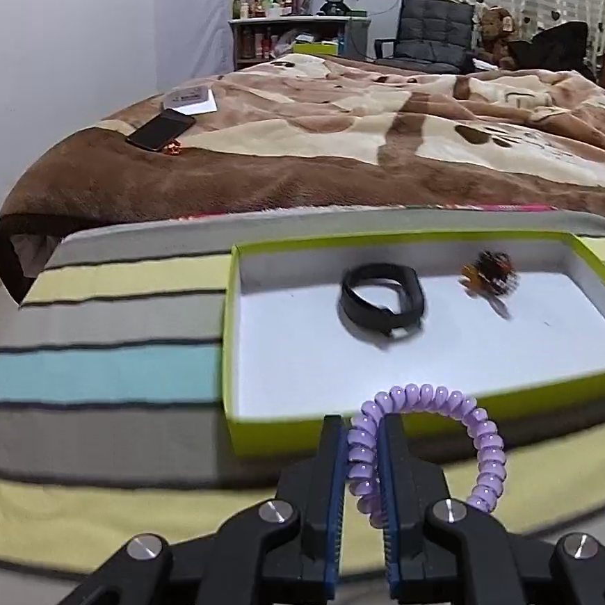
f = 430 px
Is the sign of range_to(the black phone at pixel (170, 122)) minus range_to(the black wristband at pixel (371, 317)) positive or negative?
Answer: Positive
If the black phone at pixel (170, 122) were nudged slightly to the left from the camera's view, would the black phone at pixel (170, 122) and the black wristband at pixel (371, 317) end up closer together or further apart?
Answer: Further apart
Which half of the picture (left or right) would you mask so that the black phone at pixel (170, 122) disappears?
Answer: Left
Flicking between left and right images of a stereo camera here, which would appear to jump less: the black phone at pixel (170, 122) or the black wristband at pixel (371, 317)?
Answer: The black phone
